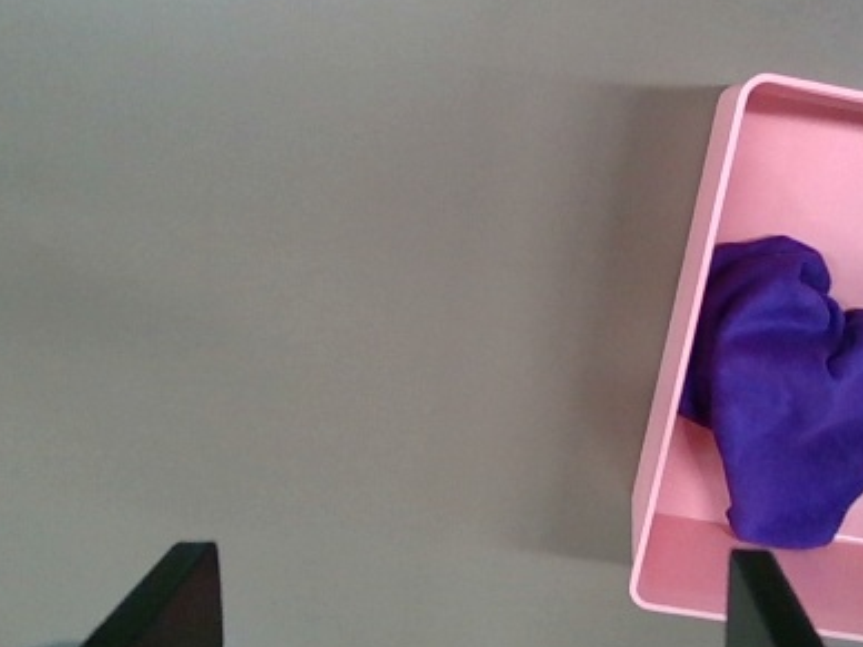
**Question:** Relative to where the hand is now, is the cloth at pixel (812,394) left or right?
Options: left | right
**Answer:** right

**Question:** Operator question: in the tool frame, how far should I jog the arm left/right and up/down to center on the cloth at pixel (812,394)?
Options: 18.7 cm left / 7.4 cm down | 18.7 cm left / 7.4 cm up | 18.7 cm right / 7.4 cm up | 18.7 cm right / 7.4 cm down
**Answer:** 18.7 cm right / 7.4 cm down

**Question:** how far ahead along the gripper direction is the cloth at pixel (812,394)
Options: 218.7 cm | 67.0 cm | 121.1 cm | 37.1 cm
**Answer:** 37.1 cm

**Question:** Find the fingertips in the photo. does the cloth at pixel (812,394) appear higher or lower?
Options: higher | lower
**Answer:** higher

